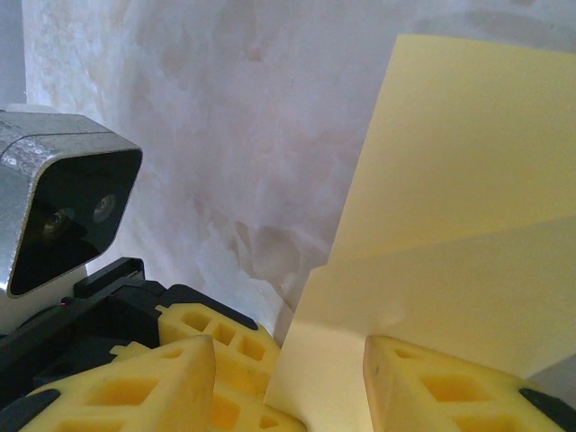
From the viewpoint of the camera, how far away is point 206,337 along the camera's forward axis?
88 millimetres

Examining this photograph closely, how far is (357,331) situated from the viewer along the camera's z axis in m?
0.092

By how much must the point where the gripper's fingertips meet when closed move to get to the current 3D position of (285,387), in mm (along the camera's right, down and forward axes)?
(-1, 15, 13)

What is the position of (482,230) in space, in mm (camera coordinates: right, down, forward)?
(42, 2, 75)

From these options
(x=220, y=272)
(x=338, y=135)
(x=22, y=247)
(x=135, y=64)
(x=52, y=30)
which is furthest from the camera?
(x=52, y=30)

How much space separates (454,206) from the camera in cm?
7.9

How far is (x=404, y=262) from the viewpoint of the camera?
0.086 m

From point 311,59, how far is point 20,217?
0.094 metres

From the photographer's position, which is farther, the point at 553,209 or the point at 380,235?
the point at 380,235

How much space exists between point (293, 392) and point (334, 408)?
1.3cm

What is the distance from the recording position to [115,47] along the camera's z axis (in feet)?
0.764

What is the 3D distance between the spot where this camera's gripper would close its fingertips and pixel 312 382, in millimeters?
16

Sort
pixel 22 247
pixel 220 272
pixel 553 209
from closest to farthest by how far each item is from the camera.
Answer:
pixel 553 209 < pixel 22 247 < pixel 220 272

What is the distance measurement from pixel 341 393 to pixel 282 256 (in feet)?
0.175

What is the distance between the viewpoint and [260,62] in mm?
132

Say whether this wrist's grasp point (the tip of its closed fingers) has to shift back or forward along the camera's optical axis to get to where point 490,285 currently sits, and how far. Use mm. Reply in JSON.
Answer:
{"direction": "back", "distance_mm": 19}

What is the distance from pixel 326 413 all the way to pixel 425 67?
9.7 centimetres

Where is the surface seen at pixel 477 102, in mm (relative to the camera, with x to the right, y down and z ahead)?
(42, -26, 77)

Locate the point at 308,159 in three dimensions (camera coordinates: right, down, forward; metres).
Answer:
(0.007, -0.020, 0.120)

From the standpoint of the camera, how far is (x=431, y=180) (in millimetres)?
83

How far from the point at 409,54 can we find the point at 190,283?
0.153 m

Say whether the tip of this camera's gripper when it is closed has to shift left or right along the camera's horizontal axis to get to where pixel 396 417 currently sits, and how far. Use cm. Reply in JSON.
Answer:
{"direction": "right", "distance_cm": 2.1}

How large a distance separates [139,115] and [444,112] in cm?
18.9

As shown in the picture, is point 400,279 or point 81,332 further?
point 81,332

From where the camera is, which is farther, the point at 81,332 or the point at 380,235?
the point at 81,332

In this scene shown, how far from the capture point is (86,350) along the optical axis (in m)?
0.109

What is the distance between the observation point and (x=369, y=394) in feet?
0.295
